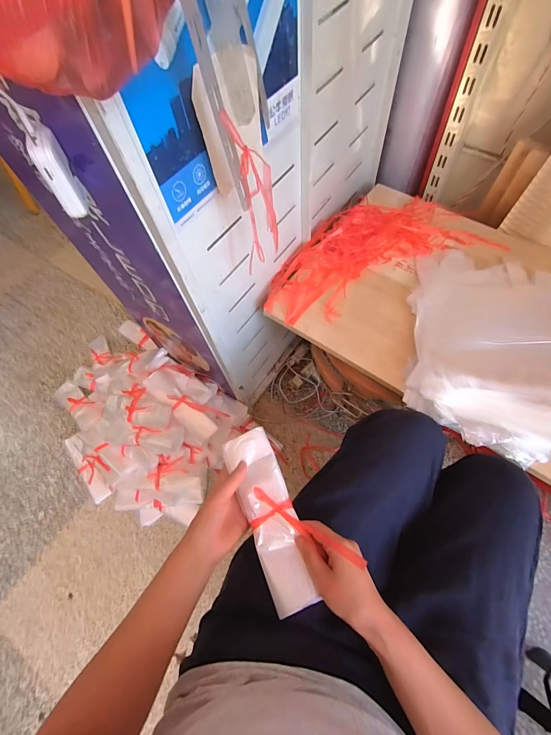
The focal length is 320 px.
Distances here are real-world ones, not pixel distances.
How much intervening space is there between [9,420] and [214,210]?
1065mm

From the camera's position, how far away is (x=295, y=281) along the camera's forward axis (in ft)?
2.356

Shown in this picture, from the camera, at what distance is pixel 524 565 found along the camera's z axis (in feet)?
1.280

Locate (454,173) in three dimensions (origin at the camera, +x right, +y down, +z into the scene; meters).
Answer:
(0.509, -0.549, 0.907)

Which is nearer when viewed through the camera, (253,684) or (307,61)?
(253,684)

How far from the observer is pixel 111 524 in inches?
35.17

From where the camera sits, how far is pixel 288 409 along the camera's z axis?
1.001 m

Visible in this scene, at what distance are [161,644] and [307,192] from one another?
746 millimetres

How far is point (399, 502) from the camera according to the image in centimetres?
44.6

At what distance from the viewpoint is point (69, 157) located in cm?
37.7

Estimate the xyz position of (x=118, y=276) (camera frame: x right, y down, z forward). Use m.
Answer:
(-0.301, -0.173, 0.632)

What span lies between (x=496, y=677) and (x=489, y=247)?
30.78 inches

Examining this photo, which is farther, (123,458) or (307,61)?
(123,458)

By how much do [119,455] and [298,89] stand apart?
2.962 feet

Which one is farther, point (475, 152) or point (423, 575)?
point (475, 152)

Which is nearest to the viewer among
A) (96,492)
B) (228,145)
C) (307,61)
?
(228,145)

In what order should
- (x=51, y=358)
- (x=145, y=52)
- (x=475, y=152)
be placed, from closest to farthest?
(x=145, y=52)
(x=475, y=152)
(x=51, y=358)

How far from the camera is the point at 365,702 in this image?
303 millimetres

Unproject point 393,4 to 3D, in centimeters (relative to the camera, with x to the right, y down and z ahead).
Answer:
(22.4, -68.4, 62.4)

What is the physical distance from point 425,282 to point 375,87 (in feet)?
1.456

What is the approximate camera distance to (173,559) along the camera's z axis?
1.212 feet

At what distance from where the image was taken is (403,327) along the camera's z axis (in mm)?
638

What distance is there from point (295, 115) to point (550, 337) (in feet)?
1.939
